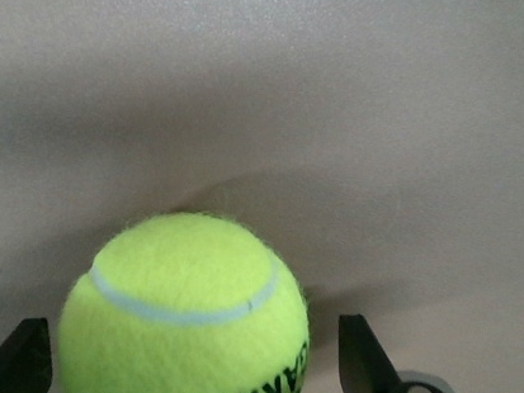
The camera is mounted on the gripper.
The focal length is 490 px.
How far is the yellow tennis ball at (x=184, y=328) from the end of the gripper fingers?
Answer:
From the end effector fingertips to the yellow tennis ball at (x=184, y=328) it is 5.7 cm.
